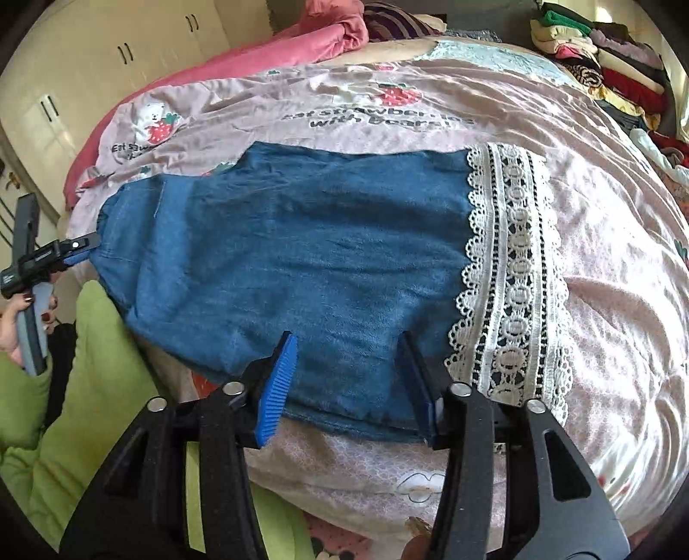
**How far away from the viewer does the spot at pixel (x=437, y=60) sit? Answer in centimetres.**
46.2 cm.

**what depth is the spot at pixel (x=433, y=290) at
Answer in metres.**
0.148 m.

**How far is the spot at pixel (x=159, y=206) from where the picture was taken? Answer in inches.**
9.9 in.

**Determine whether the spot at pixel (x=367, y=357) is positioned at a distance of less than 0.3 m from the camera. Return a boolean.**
True

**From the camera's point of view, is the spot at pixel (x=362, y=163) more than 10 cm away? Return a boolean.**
True

